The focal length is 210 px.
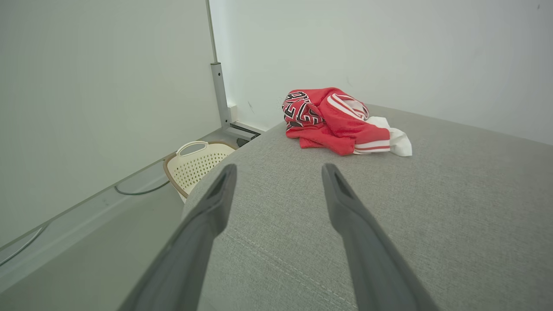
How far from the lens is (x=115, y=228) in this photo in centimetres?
66.8

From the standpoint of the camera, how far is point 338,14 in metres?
0.637

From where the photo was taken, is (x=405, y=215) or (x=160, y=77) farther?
(x=160, y=77)

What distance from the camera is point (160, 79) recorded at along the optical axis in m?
0.748

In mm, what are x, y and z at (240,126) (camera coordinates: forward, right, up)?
(1032, -177, 191)

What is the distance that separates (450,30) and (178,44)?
865 millimetres

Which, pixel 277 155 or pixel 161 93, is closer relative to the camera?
pixel 277 155

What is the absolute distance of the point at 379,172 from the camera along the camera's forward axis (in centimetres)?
29.3

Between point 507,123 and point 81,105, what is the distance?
118.7 centimetres

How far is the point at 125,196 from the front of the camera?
0.796 metres

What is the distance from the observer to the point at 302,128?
1.241 feet

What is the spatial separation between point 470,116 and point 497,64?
14.0 cm

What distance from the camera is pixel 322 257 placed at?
215mm

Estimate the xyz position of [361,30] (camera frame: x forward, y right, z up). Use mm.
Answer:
(623, 260, 410)

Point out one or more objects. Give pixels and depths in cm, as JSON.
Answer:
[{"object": "garment", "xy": [336, 123], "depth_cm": 32.8}]

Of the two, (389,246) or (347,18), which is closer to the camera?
(389,246)

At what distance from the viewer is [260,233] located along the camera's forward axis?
240mm

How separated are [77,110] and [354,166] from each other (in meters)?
0.760
